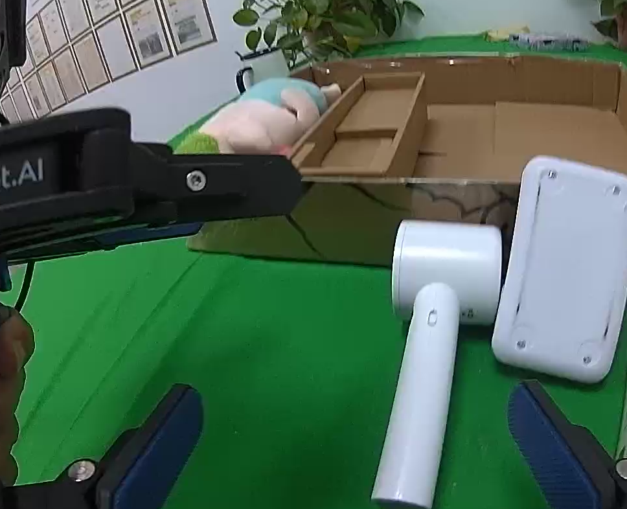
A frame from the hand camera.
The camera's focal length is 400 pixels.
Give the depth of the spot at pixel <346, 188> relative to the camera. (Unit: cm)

24.7 cm

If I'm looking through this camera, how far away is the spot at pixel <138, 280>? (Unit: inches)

13.7 in

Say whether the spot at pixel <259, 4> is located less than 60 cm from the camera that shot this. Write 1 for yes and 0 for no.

0

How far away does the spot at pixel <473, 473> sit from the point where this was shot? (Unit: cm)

15.2 cm

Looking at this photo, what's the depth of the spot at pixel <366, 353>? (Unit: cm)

22.5 cm

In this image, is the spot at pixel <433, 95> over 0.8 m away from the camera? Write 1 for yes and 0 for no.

0

